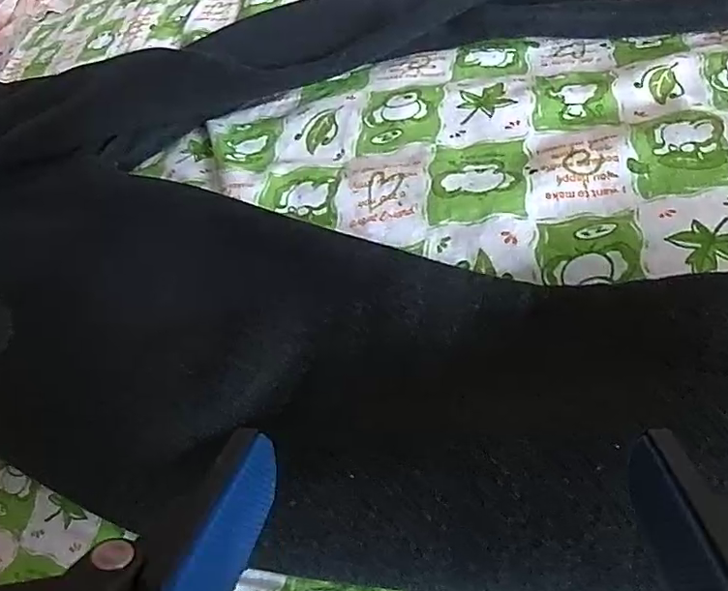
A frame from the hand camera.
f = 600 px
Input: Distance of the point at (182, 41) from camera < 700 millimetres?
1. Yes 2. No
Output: 1
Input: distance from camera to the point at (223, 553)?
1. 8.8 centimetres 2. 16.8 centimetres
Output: 1
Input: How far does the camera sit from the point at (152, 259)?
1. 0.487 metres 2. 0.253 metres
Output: 2
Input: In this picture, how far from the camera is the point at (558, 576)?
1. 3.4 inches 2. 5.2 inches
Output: 2
